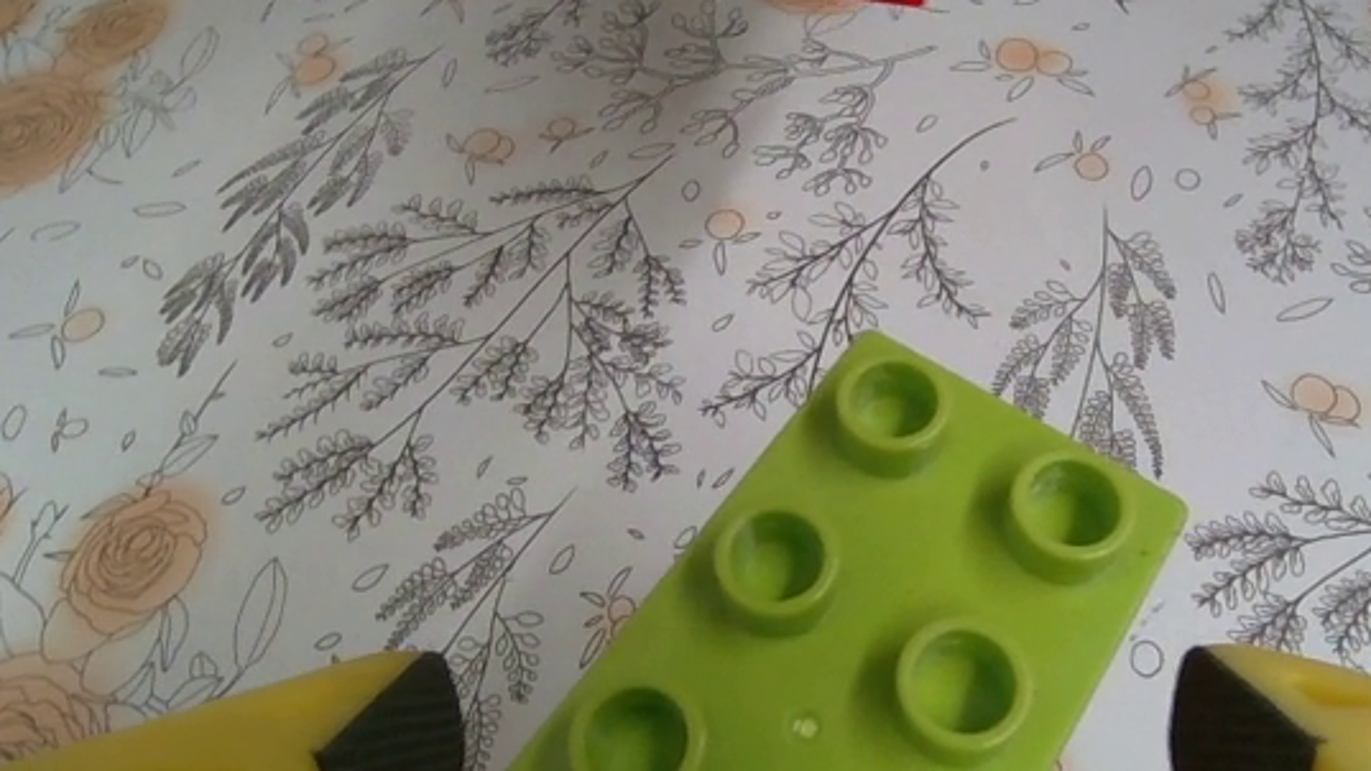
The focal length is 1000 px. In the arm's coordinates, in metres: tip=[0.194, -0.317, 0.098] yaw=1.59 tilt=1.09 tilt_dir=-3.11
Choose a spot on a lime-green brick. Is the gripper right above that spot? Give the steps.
Lime-green brick: at (841, 741)
Spot straight below the gripper: (814, 697)
Error right in the image ≈ 0.003 m
Error up in the image ≈ -0.009 m
Image right, in the arm's axes = (cos(yaw), sin(yaw)) = (cos(1.59), sin(1.59)) = (-0.019, 1.000)
Image up, in the arm's axes = (-sin(yaw), cos(yaw)) = (-1.000, -0.019)
Move = error right × image right + error up × image up = 0.003 × (-0.019, 1.000) + (-0.009) × (-1.000, -0.019) = (0.009, 0.003) m
New position = tip + move = (0.194, -0.317) + (0.009, 0.003) = (0.203, -0.314) m
Distance to move = √(0.009² + 0.003²) = 0.009 m
Lined up (within 0.02 m)? 0.009 < 0.02, so yes
